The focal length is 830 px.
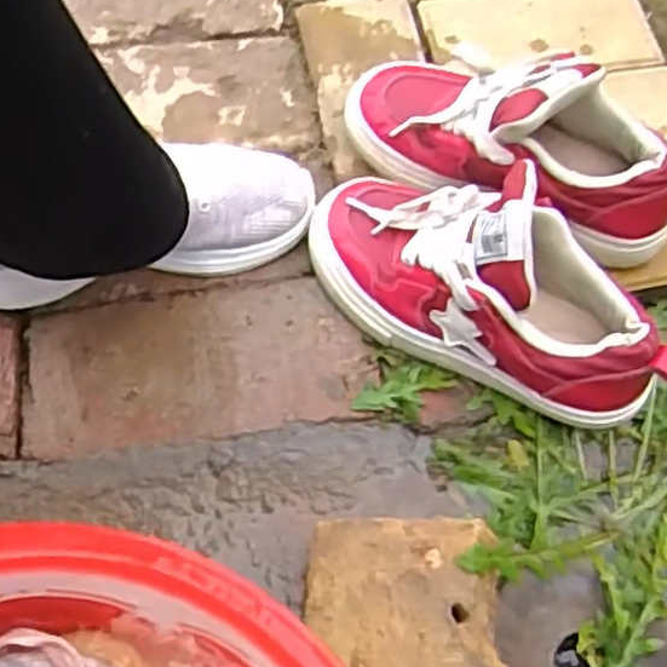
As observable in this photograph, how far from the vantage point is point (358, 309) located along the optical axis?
55.8cm

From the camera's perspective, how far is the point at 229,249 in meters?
0.573

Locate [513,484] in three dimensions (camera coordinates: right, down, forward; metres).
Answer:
(0.117, 0.098, 0.538)

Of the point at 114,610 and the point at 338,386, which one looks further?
the point at 338,386

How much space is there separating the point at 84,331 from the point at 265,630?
27.1cm

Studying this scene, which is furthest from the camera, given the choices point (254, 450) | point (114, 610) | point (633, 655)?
point (254, 450)

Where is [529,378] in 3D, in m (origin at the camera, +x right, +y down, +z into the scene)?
(0.121, 0.028, 0.508)

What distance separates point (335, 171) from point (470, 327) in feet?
0.614

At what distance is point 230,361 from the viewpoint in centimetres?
56.1

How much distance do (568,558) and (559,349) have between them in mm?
126

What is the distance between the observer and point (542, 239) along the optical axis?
506mm

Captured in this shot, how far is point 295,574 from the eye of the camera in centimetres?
51.0

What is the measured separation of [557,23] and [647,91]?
0.097 metres

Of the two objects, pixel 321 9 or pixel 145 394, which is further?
pixel 321 9

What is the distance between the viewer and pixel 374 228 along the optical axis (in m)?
0.550

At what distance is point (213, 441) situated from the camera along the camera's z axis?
0.536m

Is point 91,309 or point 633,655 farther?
point 91,309

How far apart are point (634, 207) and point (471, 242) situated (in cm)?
12.8

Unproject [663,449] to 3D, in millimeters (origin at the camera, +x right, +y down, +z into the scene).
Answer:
(220, 77, 548)

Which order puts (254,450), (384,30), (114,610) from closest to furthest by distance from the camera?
1. (114,610)
2. (254,450)
3. (384,30)

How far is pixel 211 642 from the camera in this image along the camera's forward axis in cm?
42.0

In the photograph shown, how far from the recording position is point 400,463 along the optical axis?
53.9 cm

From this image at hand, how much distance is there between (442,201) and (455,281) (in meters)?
0.059
